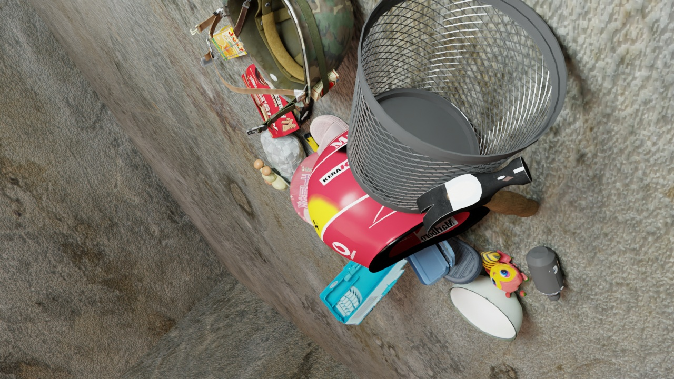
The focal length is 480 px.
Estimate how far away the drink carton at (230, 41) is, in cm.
100.2
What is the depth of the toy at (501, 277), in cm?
89.5
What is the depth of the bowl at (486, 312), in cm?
97.8
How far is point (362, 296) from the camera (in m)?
1.083
